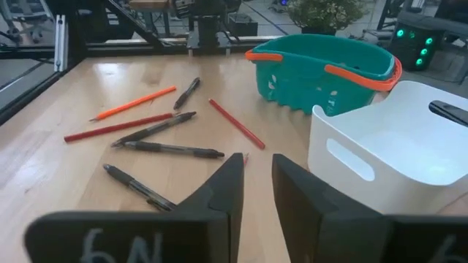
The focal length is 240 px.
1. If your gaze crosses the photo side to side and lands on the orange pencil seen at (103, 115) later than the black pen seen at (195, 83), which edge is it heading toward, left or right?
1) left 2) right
1)
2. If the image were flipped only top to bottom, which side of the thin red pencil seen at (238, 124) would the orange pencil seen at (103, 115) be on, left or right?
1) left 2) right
1)
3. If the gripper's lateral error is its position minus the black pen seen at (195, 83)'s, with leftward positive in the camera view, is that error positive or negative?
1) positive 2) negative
2)
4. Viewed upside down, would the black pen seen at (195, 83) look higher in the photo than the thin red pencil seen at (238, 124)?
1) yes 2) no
2)
